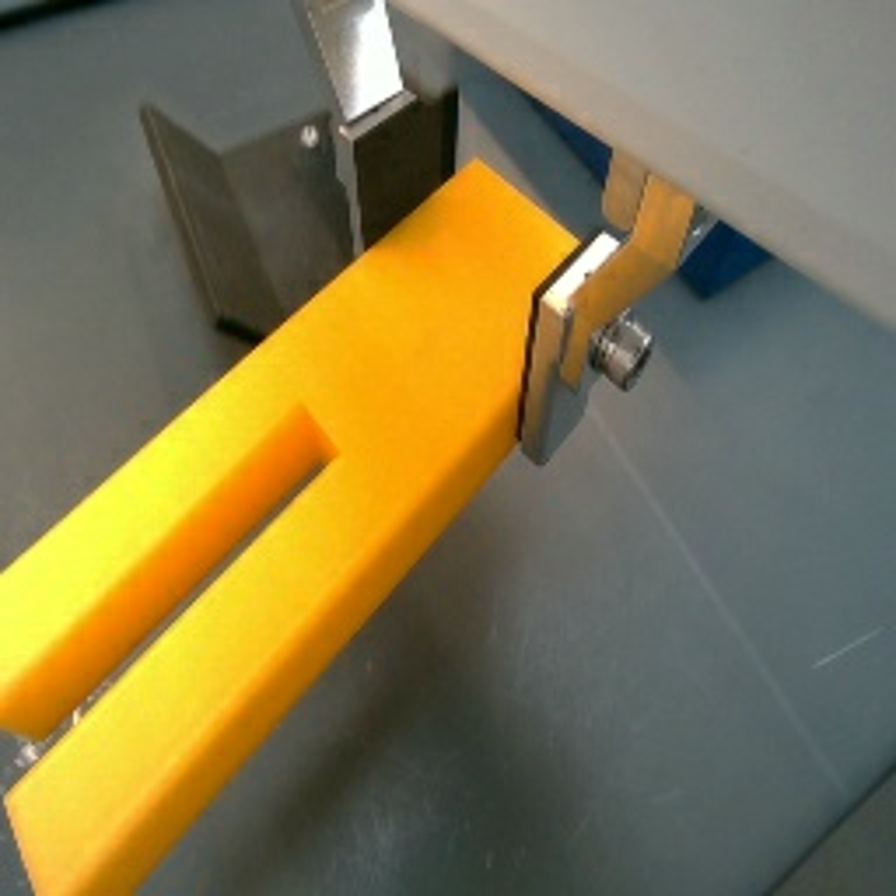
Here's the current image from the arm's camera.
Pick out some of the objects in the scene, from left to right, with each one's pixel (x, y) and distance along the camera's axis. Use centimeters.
- dark metal bracket: [264, 222]; 26.7 cm
- blue plastic part: [726, 253]; 23.9 cm

